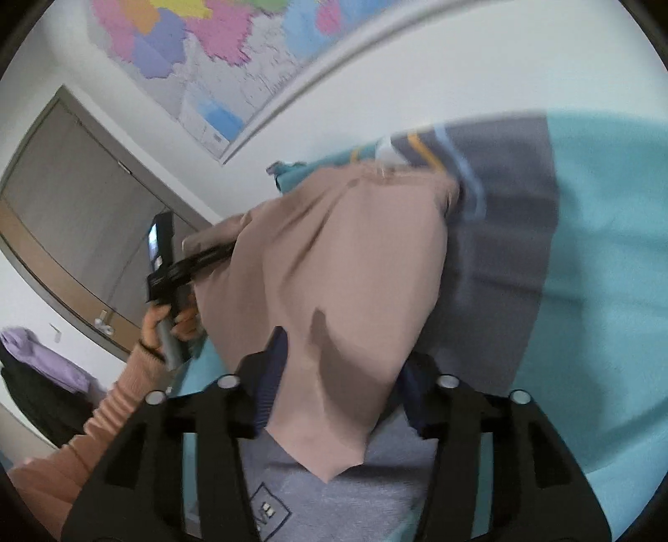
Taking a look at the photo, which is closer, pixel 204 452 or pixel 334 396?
pixel 204 452

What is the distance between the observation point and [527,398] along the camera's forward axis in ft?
0.190

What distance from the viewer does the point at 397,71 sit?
16.1 centimetres

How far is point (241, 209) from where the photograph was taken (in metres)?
0.793

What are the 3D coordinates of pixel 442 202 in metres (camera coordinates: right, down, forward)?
(0.077, -0.045, 0.164)

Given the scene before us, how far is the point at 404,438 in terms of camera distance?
11.1cm

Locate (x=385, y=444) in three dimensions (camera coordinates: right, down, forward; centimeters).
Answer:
(3.0, 9.5, 11.5)

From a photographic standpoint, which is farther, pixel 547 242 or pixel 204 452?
pixel 547 242

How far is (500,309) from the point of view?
119mm

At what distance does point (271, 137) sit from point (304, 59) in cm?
17.8

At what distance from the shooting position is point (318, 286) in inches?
6.24

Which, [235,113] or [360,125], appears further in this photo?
[235,113]

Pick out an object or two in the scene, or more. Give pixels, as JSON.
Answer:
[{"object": "peach sleeve", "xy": [125, 397]}, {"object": "bedspread", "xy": [604, 249]}, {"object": "wall map", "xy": [209, 49]}, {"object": "purple garment", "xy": [49, 362]}, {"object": "grey door", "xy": [74, 200]}]

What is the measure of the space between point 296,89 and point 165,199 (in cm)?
113.7

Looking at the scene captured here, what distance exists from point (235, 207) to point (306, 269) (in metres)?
0.739

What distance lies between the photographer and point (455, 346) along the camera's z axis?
12.7cm

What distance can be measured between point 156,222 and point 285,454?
1.138 feet

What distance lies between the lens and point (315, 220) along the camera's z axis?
0.199m
